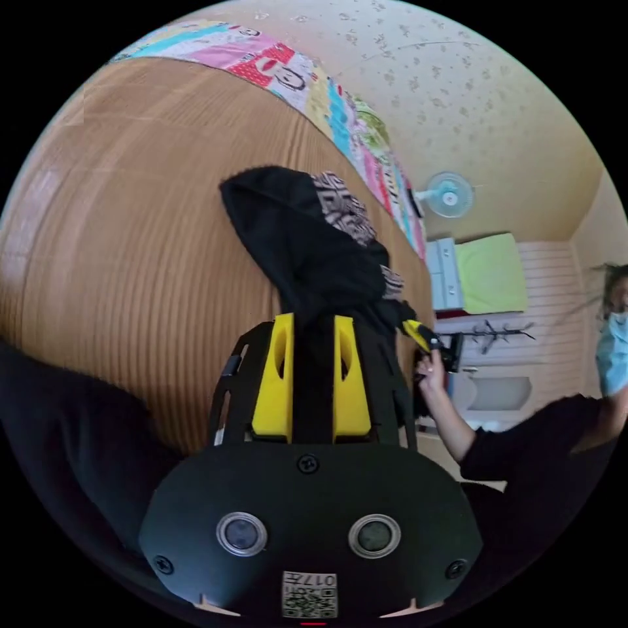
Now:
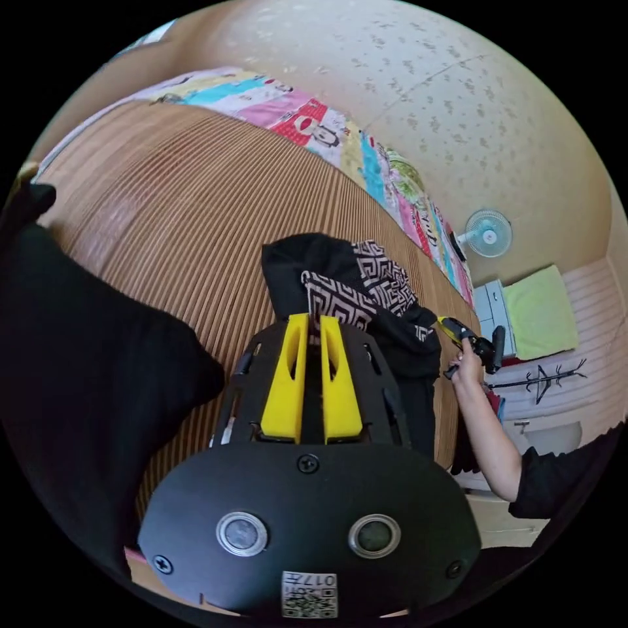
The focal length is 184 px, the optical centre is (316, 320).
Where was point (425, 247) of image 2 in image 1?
[387, 204]
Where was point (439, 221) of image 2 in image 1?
[400, 177]
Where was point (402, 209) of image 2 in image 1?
[367, 163]
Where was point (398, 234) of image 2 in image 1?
[362, 188]
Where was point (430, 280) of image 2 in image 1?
[390, 239]
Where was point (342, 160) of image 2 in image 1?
[308, 105]
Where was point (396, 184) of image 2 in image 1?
[361, 135]
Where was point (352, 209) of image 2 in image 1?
[317, 160]
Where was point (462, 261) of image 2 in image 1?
[419, 218]
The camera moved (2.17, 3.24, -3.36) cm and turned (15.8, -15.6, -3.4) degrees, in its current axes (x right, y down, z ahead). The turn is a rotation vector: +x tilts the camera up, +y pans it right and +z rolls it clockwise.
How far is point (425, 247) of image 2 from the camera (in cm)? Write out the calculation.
Match in image 1: (387, 204)
Lens distortion: too large to triangulate
Depth by eye ≈ 63.2 cm
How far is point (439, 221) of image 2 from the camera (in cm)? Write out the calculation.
Match in image 1: (400, 177)
Lens distortion: too large to triangulate
Depth by eye ≈ 97.2 cm
